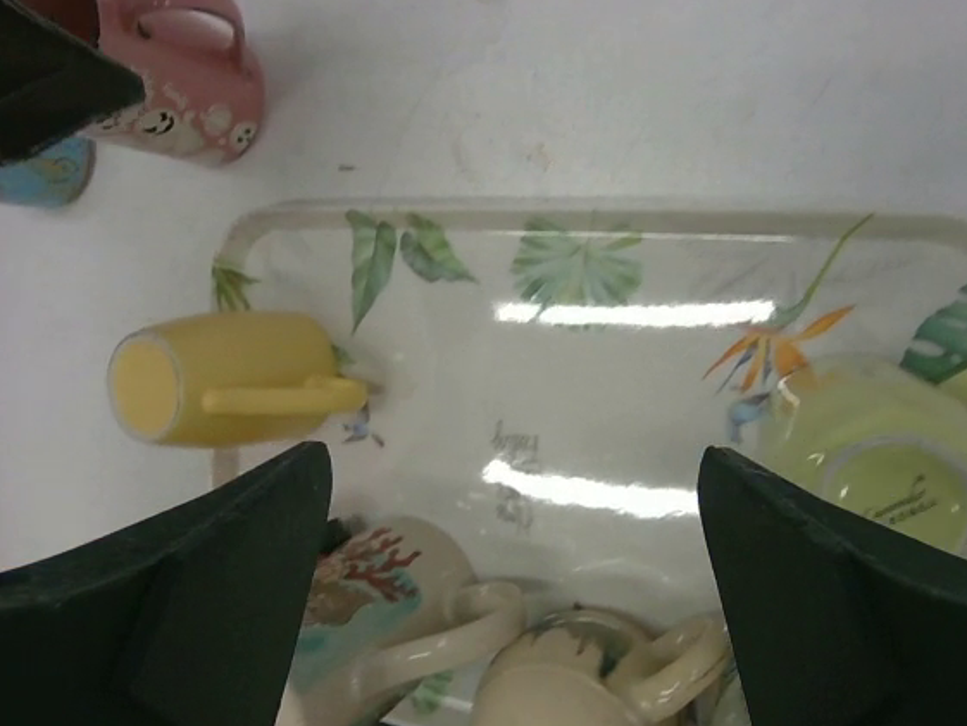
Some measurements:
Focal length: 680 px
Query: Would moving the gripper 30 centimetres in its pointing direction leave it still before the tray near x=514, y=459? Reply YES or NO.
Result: NO.
